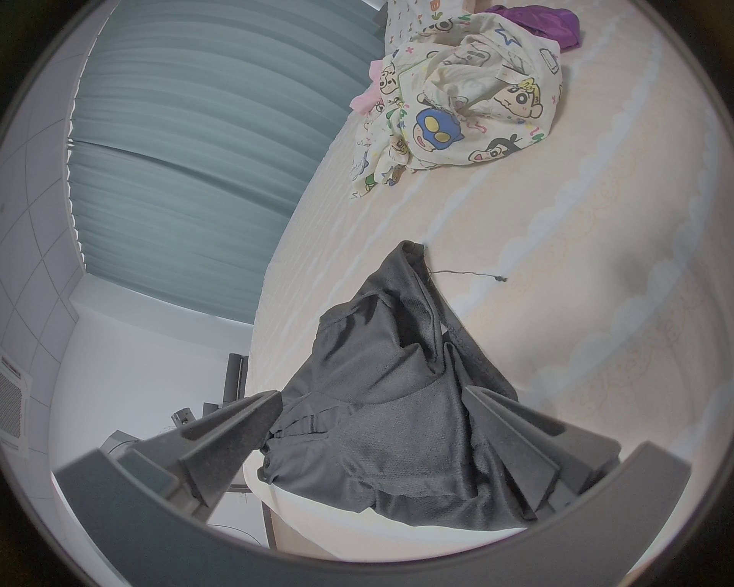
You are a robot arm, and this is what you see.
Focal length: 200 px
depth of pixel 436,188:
0.190 m
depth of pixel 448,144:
0.141 m
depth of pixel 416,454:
0.110 m
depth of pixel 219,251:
1.570 m
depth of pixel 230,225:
1.428 m
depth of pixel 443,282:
0.157 m
